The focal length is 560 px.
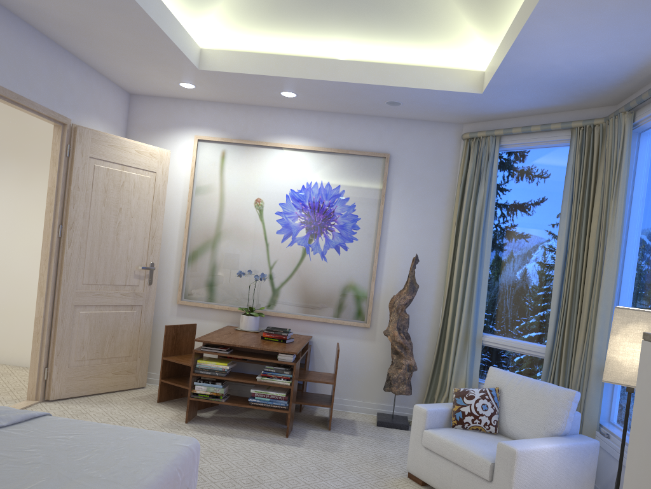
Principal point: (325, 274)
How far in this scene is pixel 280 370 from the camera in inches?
156

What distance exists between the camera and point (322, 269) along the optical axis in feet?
15.7

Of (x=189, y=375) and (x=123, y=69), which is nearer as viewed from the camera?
(x=123, y=69)

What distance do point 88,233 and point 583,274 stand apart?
355cm

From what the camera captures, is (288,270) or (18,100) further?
(288,270)

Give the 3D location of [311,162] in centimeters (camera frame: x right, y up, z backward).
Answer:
(-12, 95, -477)

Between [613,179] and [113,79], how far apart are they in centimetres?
376

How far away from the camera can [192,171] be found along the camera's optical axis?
4.85 meters

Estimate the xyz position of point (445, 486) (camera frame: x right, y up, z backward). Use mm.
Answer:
(668, -1169, -3120)

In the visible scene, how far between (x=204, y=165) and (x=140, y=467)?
342cm

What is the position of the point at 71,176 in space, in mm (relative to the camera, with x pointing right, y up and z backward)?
(-1836, 708, -4069)

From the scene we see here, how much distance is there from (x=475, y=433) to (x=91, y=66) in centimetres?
374

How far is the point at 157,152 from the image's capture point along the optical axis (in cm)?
463

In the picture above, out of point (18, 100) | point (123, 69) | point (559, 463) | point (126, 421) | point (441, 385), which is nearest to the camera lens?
point (559, 463)

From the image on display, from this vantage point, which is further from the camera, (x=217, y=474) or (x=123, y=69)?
(x=123, y=69)

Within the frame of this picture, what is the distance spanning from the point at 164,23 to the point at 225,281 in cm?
217

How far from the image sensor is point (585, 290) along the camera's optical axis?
371cm

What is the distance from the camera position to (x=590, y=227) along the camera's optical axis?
381cm

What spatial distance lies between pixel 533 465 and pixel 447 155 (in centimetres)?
270

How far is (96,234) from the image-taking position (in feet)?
14.0

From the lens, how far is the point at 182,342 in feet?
14.9

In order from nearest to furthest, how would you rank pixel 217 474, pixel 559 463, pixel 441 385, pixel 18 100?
1. pixel 559 463
2. pixel 217 474
3. pixel 18 100
4. pixel 441 385

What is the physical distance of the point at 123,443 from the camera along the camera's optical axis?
6.74ft
